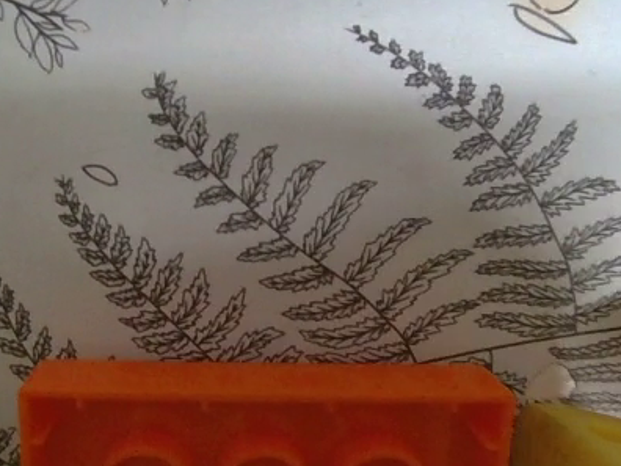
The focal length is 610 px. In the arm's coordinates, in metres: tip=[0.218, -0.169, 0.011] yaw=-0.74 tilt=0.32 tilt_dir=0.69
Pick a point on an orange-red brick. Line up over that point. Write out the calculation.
Orange-red brick: pixel (265, 463)
Where the gripper would land: (238, 436)
Offset right in the picture ≈ 0.003 m
Offset up in the picture ≈ 0.001 m
Picture right, in the arm's axes = (cos(yaw), sin(yaw)) = (cos(-0.74), sin(-0.74)) = (0.738, -0.674)
Picture up, in the arm's axes = (-sin(yaw), cos(yaw)) = (0.674, 0.738)
Move = offset right · picture right + offset up · picture up = 0.003 · (0.738, -0.674) + 0.001 · (0.674, 0.738) = (0.003, -0.001) m
New position = tip + move = (0.218, -0.169) + (0.003, -0.001) = (0.221, -0.170) m
Distance to move = √(0.003² + (-0.001)²) = 0.003 m
Lined up already (within 0.02 m)? 0.003 < 0.02, so yes
